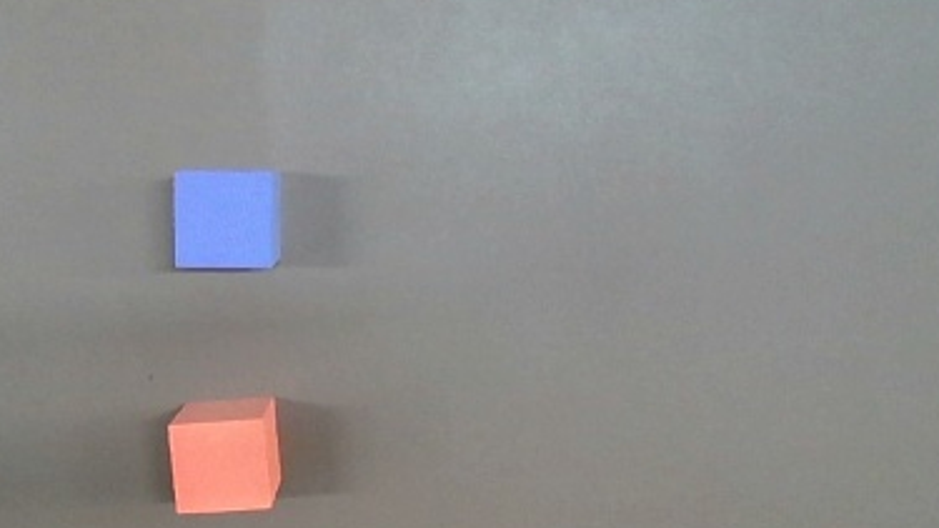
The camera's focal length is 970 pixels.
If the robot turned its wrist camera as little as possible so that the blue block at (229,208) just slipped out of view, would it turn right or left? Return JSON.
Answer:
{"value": "right"}
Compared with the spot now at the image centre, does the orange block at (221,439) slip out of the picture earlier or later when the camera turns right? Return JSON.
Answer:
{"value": "earlier"}
